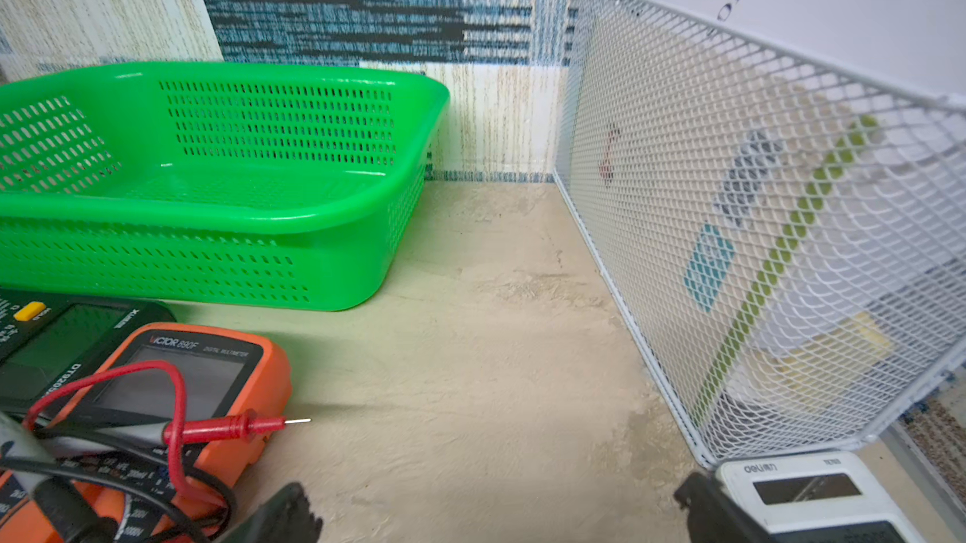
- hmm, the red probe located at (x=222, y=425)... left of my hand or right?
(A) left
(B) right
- (A)
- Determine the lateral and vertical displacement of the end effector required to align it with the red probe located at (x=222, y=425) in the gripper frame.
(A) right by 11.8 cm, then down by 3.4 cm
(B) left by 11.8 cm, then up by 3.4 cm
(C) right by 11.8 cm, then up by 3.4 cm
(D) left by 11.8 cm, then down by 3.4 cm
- (D)
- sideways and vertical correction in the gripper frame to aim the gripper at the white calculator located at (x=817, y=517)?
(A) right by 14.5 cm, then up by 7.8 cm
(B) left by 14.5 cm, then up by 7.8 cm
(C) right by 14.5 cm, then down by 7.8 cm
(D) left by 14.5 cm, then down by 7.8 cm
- (C)
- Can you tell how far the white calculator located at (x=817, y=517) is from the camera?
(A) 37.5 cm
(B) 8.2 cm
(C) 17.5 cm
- (C)
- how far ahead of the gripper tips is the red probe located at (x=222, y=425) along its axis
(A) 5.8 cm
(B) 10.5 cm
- (A)
